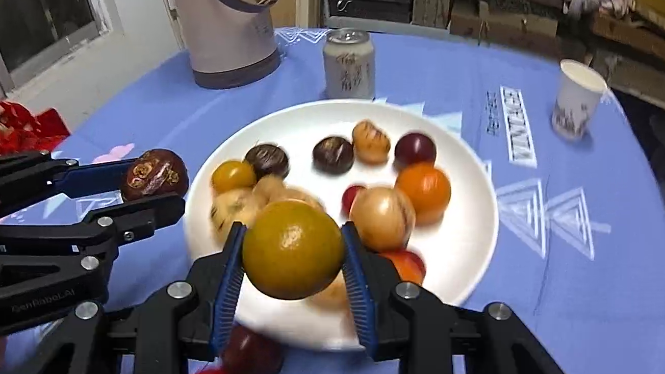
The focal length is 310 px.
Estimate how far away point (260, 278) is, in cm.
10.2
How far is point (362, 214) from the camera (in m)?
0.195
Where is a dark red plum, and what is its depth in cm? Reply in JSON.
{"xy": [254, 351], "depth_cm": 15.8}
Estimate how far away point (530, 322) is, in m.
0.156
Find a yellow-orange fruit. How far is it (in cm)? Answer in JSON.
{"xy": [293, 249], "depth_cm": 10.0}
